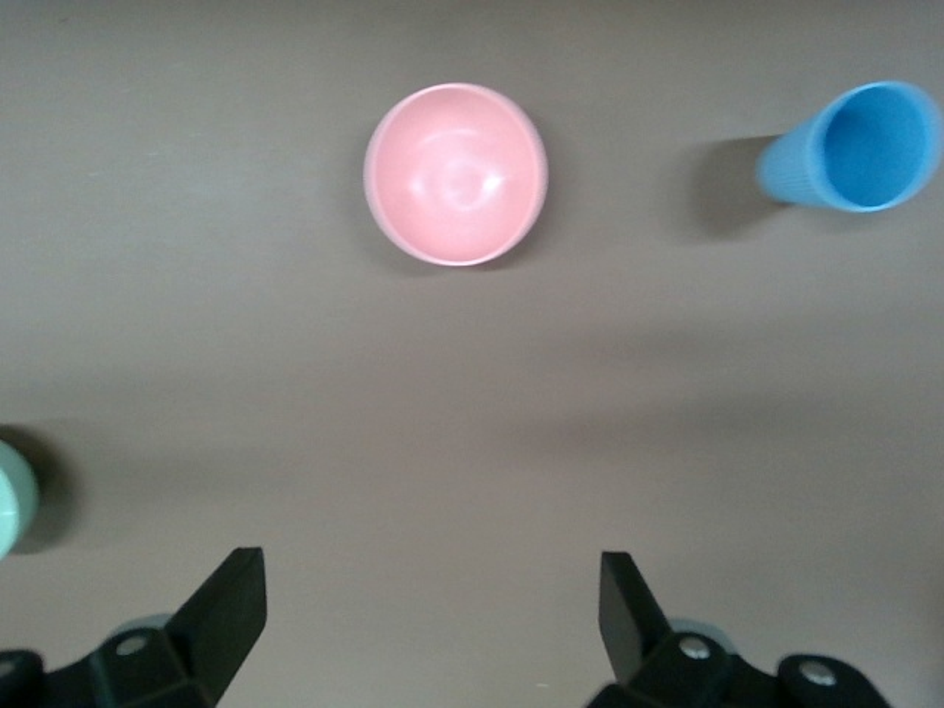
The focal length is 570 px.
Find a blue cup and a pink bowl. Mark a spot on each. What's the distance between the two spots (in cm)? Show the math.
Blue cup: at (866, 154), depth ≈ 43.5 cm
Pink bowl: at (457, 162), depth ≈ 47.7 cm
Offset in the image plane ≈ 31.6 cm
Depth offset = 47.7 - 43.5 = 4.2 cm
Distance = √(offset in the image plane² + depth offset²) = √(31.6² + 4.2²) = 31.9 cm
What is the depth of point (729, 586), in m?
0.56
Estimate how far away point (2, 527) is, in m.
0.50
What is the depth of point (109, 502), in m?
0.56
